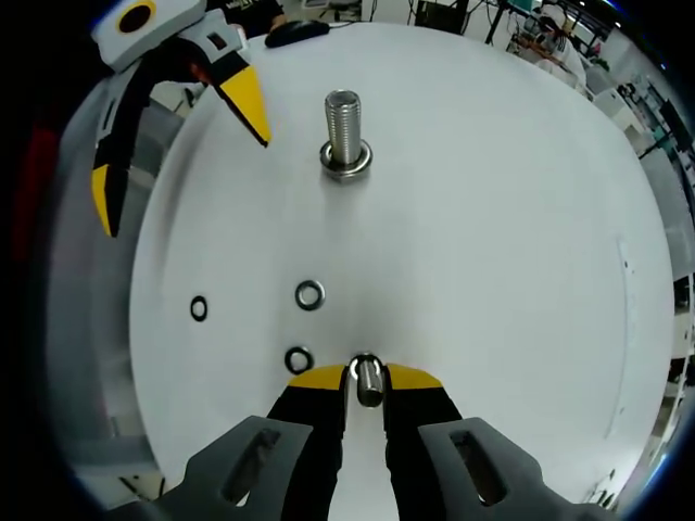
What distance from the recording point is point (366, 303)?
140 mm

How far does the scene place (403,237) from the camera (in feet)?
0.49

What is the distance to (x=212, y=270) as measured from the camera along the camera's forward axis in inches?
5.77

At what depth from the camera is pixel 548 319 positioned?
13.4 centimetres

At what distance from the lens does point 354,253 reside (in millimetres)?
148

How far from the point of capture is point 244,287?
0.471 feet

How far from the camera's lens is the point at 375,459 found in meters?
0.12

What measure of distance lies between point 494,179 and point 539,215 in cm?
5.4

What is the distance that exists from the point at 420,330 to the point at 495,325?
5.6 cm

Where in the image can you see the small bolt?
(369, 382)

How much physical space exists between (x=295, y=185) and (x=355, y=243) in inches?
2.54

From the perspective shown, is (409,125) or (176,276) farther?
(409,125)

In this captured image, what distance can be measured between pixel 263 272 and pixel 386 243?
0.08m

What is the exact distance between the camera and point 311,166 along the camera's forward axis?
0.16m

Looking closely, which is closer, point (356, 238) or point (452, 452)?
point (452, 452)

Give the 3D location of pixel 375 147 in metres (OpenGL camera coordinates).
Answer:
(0.016, 0.095, -0.168)

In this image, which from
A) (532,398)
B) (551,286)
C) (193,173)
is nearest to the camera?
(532,398)

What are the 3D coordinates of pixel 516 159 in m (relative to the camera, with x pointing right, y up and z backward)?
(0.157, 0.104, -0.168)
